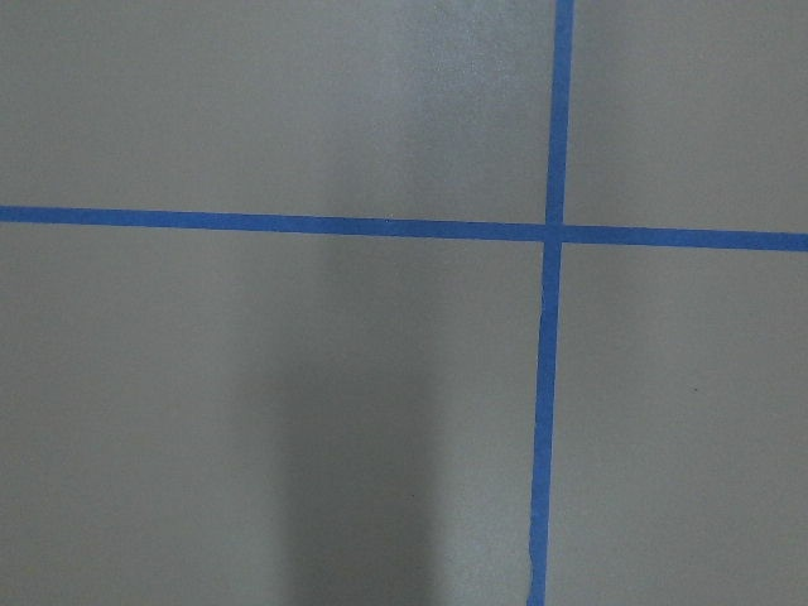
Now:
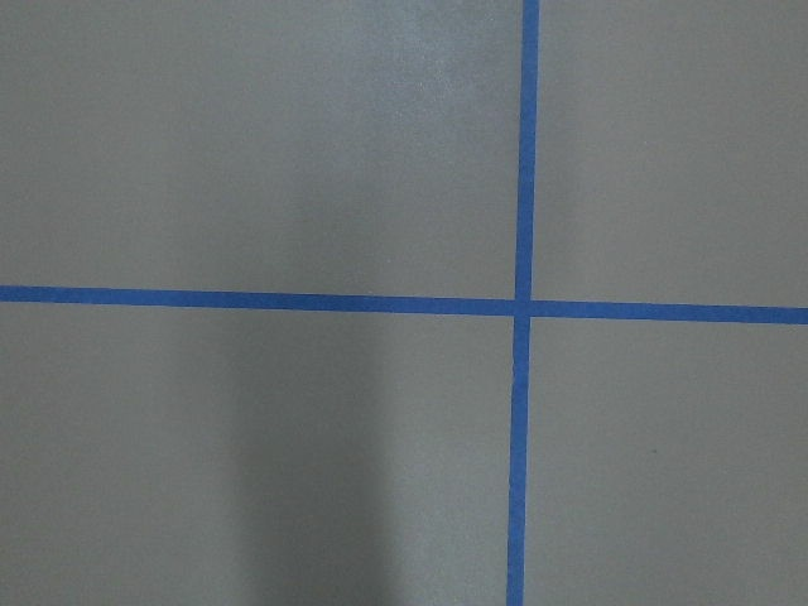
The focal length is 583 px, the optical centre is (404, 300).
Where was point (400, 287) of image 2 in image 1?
[424, 211]
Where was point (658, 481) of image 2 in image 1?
[698, 422]
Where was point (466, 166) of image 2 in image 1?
[496, 85]
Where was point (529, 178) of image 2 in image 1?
[563, 97]
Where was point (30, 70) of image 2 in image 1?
out of view
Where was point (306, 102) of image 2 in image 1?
[331, 21]
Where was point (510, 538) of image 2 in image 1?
[535, 478]
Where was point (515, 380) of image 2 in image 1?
[544, 310]
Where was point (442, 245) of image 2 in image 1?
[469, 168]
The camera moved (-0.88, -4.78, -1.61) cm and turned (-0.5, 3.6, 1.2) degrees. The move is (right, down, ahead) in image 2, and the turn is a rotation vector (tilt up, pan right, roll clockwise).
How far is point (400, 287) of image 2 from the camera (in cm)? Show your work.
Same point in image 1: (424, 211)
Lens distortion: small
Without the rotation = (424, 211) rotated by (0.5, -3.6, -1.2) degrees = (385, 206)
Disparity in y = 206 - 287 = -81 px
Pixels from centre = 206 - 300 = -94 px
Depth = (focal length * move down - pixels from centre * move ahead) / disparity = (583 * (-4.78) - (-94) * (-1.61)) / (-81) = (-2786.74 - 151.34) / (-81) = -2938.08 / (-81) = 36.3 cm
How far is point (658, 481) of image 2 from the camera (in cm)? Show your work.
Same point in image 1: (698, 422)
Lens distortion: small
Without the rotation = (698, 422) rotated by (0.5, -3.6, -1.2) degrees = (655, 408)
Disparity in y = 408 - 481 = -73 px
Pixels from centre = 408 - 300 = 108 px
Depth = (focal length * move down - pixels from centre * move ahead) / disparity = (583 * (-4.78) - 108 * (-1.61)) / (-73) = (-2786.74 - (-173.88)) / (-73) = -2612.86 / (-73) = 35.8 cm
